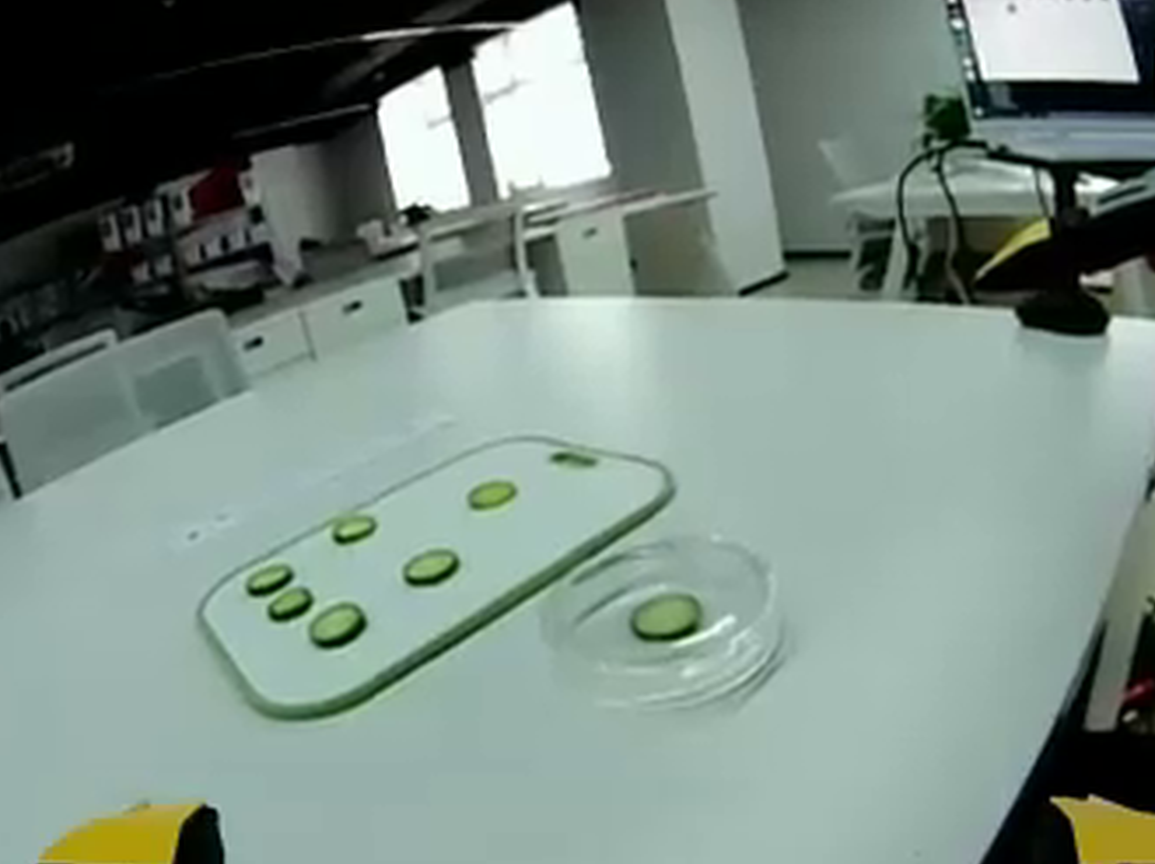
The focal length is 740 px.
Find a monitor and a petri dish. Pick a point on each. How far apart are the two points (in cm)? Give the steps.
Monitor: pixel (1055, 40), depth: about 72.3 cm
Petri dish: pixel (663, 624), depth: about 33.2 cm
Offset in the image plane: about 81.3 cm
Depth offset = 72.3 - 33.2 = 39.1 cm
Total distance = sqrt(offset in the image plane^2 + depth offset^2) = sqrt(81.3^2 + 39.1^2) = 90.2 cm
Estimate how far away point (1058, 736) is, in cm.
23.5
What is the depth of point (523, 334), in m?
1.034
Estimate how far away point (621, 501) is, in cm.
46.1
